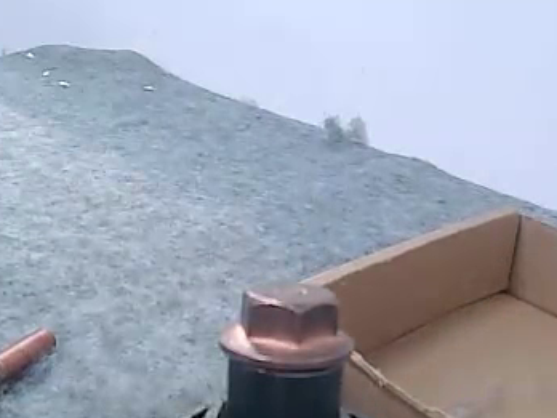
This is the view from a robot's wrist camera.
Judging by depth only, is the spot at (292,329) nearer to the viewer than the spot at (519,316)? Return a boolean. true
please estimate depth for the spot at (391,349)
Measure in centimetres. 28.2
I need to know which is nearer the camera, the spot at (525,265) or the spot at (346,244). spot at (525,265)
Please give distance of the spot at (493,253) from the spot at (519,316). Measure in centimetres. 3.1
